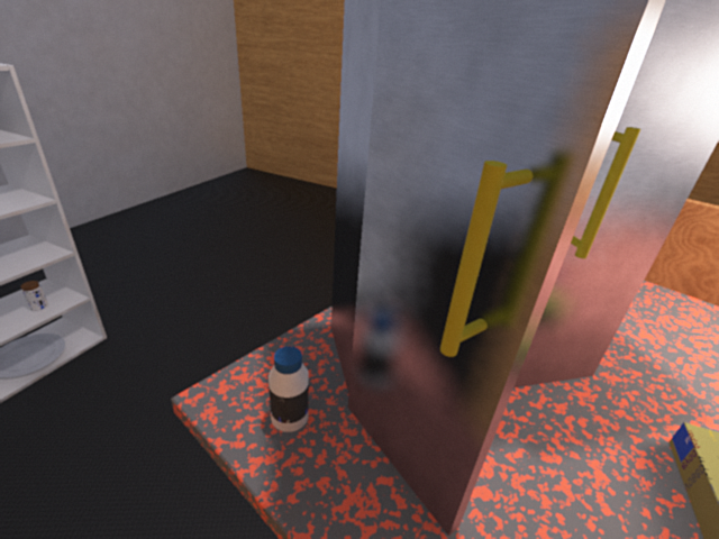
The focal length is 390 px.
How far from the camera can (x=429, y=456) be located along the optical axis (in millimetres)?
356

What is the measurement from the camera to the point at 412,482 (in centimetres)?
39.3

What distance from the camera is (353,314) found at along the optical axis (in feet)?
1.47

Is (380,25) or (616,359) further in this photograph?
(616,359)

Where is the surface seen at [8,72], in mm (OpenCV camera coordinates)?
(-1110, -623, 1221)

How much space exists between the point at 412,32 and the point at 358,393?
35.7cm

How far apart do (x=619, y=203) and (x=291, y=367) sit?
1.258 feet

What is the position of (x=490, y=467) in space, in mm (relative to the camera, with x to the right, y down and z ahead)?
(145, 220, 429)

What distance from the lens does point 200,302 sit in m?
2.07

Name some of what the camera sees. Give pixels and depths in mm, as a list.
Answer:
- bottle [289, 390]: 414 mm

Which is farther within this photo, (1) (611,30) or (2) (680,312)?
(2) (680,312)

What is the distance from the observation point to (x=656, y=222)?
42.9cm

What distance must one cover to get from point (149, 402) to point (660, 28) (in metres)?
1.74

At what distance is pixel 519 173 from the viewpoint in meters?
0.20

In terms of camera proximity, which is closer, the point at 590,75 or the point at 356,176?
the point at 590,75

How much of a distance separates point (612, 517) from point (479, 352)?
28.5cm

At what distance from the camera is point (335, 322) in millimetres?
572

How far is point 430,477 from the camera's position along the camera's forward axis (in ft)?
1.19
